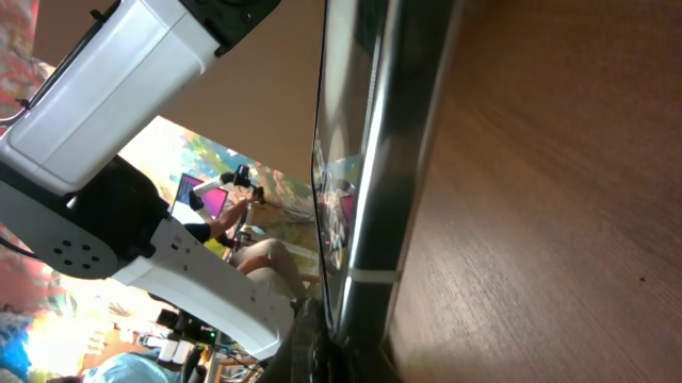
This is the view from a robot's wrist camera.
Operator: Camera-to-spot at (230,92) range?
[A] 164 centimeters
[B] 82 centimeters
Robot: B
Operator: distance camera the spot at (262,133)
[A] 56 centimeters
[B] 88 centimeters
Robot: B
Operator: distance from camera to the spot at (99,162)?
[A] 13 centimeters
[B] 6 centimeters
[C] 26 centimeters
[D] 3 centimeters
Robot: C
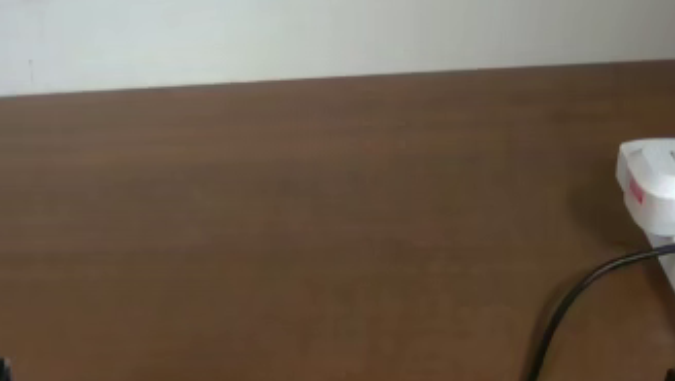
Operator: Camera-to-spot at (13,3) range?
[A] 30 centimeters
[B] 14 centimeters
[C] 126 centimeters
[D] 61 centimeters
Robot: D
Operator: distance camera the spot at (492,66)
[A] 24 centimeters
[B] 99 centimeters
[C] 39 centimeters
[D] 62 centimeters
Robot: D
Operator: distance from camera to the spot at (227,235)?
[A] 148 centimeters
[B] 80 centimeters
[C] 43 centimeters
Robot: C
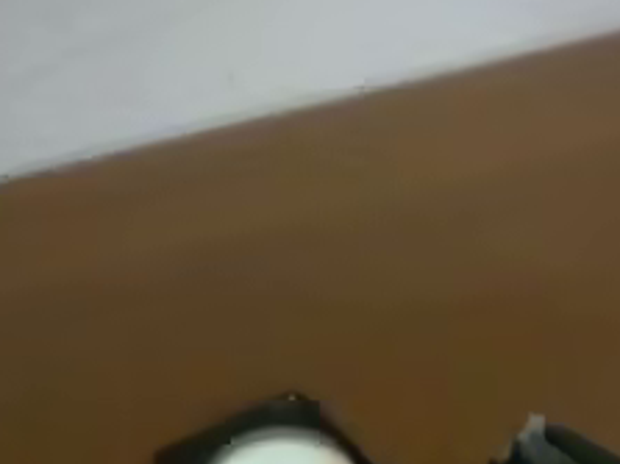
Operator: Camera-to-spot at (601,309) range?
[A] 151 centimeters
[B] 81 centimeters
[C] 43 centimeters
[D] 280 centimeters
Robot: C
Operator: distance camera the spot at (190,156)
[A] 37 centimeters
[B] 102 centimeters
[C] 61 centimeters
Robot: C
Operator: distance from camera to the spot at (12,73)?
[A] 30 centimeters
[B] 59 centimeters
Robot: B
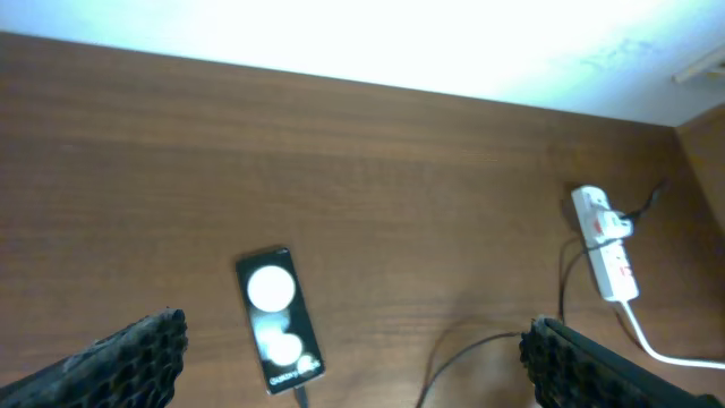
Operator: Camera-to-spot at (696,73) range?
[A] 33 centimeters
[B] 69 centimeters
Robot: B
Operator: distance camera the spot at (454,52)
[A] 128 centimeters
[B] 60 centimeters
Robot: B
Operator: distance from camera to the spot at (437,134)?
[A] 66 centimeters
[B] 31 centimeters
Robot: A
